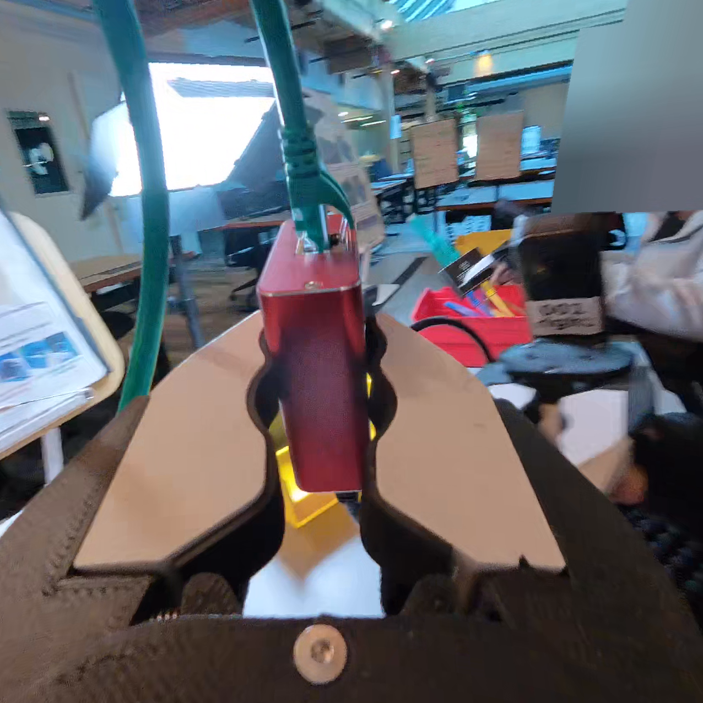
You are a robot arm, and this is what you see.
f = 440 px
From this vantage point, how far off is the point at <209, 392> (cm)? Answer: 9.3
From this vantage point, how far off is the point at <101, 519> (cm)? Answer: 6.6
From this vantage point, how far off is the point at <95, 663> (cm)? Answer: 4.7
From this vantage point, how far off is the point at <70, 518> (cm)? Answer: 6.6
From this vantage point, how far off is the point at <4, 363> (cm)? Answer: 41.5
